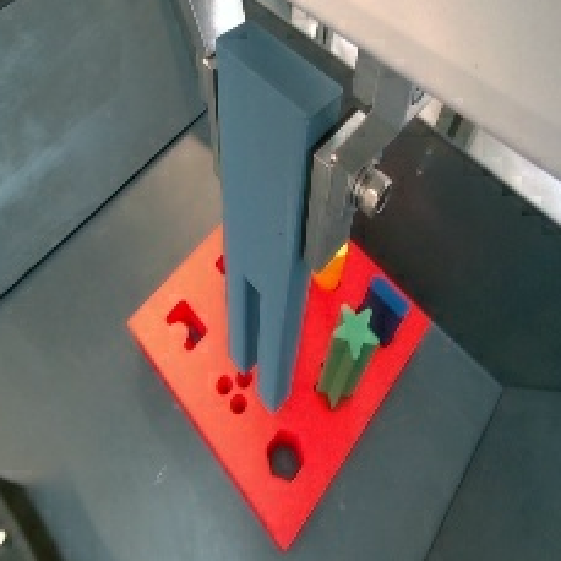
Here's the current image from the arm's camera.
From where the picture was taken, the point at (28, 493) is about 37cm away.
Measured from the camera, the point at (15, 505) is 34cm away.
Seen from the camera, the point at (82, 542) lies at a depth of 36cm.
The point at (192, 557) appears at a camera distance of 36cm.
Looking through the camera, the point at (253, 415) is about 37cm away.
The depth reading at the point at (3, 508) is 32cm.
